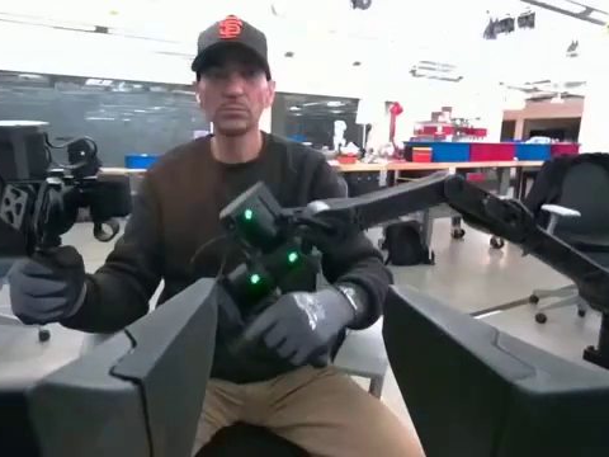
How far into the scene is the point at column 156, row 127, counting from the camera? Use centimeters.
451.6 centimeters.
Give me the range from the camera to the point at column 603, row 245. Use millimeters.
2790 millimeters.
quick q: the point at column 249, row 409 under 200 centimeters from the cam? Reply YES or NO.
YES.
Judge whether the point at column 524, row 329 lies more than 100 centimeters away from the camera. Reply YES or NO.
YES.
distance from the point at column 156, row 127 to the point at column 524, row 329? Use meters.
3.981 meters.
